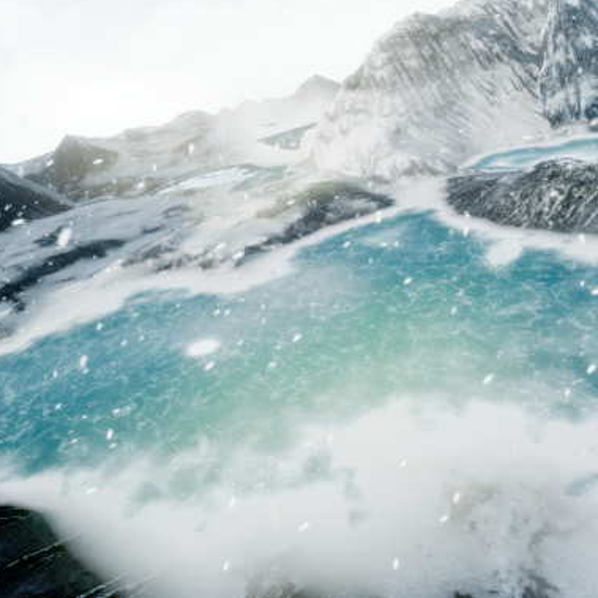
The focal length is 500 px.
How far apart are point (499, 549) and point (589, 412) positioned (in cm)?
226

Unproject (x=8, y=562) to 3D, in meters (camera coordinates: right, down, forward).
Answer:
(-2.87, 2.56, 5.14)

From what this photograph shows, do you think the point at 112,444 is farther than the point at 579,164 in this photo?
No

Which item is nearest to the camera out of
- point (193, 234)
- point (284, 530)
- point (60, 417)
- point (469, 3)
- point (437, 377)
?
point (284, 530)

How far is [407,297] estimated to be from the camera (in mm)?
9337

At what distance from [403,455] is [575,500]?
1610mm

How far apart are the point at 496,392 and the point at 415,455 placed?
5.03 ft

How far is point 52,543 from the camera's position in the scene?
5.41m

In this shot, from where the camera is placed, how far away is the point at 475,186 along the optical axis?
1282 cm

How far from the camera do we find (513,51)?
20.4m

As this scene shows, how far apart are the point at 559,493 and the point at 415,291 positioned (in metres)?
5.01

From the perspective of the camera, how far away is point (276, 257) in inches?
483

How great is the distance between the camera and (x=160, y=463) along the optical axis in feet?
22.0

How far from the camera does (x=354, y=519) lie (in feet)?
16.7

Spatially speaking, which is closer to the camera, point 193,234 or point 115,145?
point 193,234

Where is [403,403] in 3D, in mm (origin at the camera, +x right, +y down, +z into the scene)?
(1297, 1277, 6671)

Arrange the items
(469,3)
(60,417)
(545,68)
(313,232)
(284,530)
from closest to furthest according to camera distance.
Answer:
1. (284,530)
2. (60,417)
3. (313,232)
4. (545,68)
5. (469,3)

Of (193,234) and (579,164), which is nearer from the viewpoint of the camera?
(579,164)

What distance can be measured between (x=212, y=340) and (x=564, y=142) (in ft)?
43.5

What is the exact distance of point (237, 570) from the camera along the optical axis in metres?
4.83

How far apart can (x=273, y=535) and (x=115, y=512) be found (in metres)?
2.00

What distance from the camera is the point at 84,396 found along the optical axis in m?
8.78

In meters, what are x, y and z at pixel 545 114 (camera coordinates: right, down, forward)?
(8.98, -6.82, 18.38)
